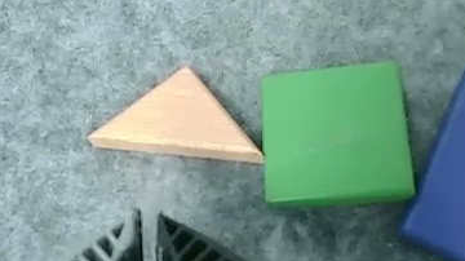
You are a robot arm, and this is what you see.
Verify: width of the green square > 5 cm? Reply YES or NO.
NO.
